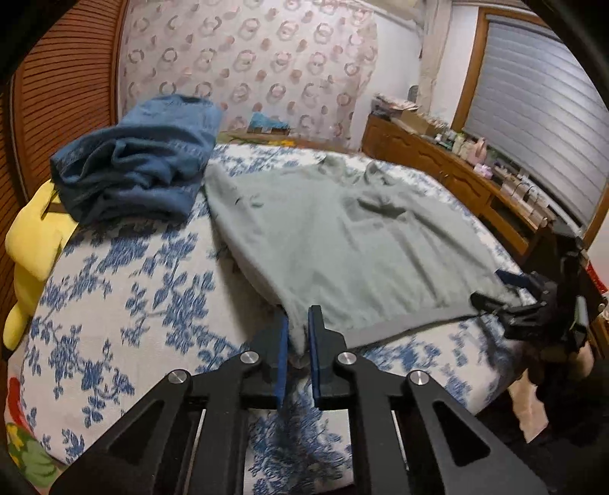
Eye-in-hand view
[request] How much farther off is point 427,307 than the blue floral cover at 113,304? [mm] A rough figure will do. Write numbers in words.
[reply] Fifty-nine millimetres
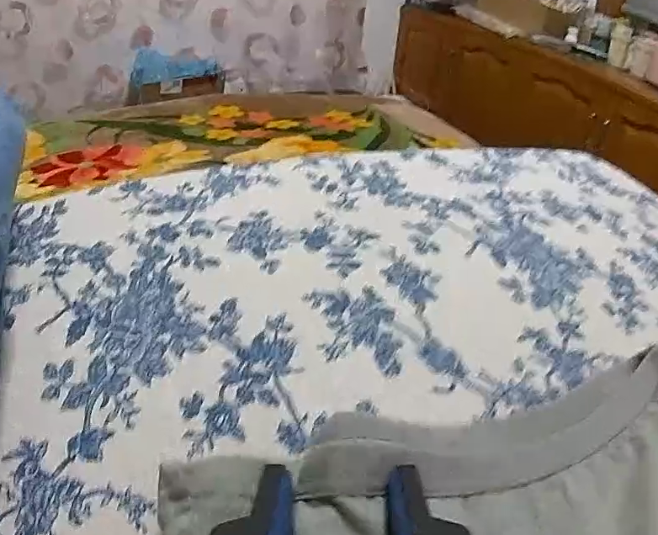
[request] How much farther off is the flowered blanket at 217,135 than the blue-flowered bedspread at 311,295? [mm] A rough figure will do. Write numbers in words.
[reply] Nine hundred twenty-two millimetres
